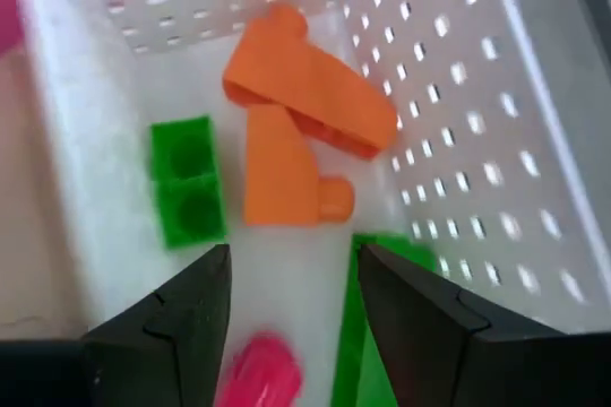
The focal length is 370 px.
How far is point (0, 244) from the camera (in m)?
0.218
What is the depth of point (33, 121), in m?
0.226
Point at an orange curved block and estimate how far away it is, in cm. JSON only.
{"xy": [283, 72], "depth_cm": 19.8}
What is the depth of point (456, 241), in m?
0.175
